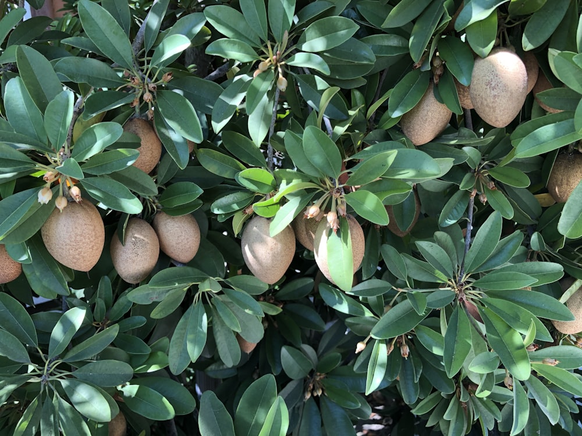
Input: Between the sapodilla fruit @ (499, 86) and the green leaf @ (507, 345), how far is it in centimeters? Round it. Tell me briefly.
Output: ~25 centimeters
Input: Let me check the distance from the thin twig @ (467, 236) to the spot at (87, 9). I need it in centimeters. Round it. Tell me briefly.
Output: Around 47 centimeters, point to point.
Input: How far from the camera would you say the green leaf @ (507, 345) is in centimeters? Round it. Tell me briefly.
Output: Depth: 66 centimeters.
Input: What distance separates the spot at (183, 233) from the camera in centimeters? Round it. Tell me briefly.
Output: Looks like 76 centimeters.
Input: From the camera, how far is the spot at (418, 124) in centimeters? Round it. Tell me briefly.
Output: It's about 72 centimeters away.
